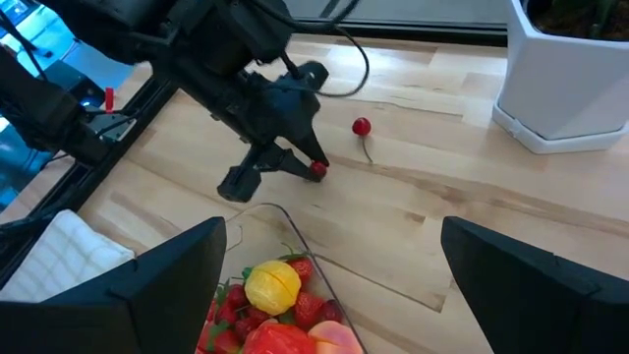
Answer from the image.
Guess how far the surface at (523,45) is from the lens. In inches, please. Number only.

10.6

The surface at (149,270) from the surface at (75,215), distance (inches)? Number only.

20.5

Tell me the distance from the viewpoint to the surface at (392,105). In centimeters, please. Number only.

44.3

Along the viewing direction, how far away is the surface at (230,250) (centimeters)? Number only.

40.4

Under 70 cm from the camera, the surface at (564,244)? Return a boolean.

true

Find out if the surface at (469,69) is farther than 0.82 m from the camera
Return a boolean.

false

